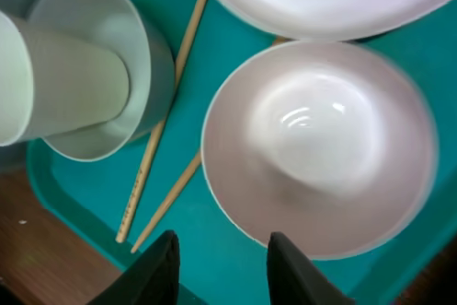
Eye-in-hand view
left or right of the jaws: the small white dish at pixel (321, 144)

right

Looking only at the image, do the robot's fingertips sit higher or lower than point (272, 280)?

higher

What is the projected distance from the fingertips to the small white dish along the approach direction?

99 millimetres

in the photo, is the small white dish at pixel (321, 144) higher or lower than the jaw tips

higher

